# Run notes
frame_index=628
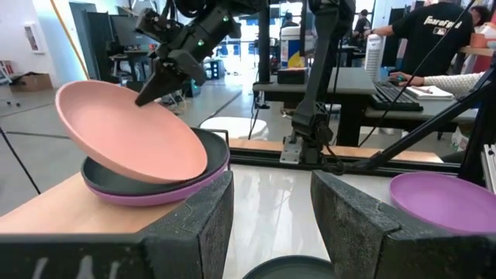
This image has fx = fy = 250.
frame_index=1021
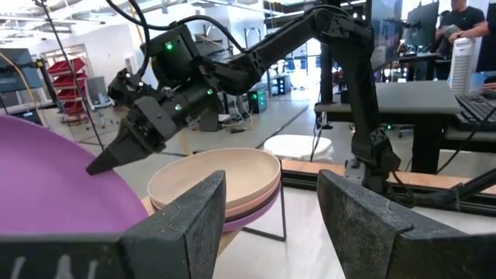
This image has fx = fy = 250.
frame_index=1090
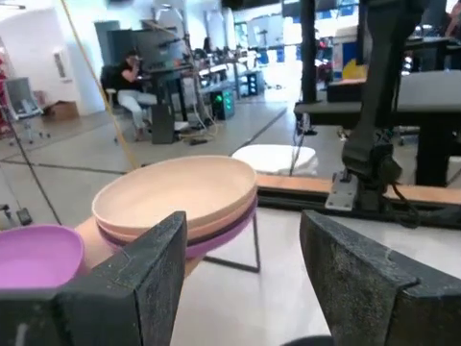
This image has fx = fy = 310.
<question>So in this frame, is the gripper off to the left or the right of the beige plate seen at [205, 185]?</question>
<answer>Right.</answer>
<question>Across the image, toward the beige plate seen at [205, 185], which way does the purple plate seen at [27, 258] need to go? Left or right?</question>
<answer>Right.</answer>
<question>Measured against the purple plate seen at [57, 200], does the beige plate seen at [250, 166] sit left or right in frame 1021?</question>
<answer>Right.</answer>
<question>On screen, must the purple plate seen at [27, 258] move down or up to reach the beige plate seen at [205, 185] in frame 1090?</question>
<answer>Up.</answer>
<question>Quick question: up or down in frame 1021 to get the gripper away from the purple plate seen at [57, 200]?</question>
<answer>Up.</answer>
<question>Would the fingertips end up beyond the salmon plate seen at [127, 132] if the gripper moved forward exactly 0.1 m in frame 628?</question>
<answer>No.</answer>
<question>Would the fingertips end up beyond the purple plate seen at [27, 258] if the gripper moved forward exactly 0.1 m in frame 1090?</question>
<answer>No.</answer>
